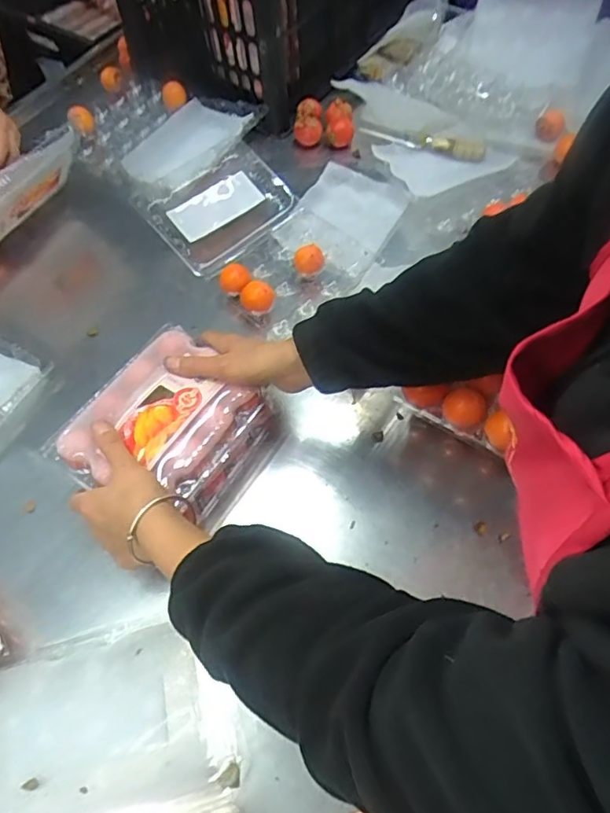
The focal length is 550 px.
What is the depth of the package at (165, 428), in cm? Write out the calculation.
Edges: (200, 347), (86, 489)
True size ≈ 19.3 cm
Apparent size = √((200 − 86)² + (489 − 347)²) = 182 px
Distance from the camera = focal length × true size / apparent size = 550 × 19.3 / 182 = 58.3 cm
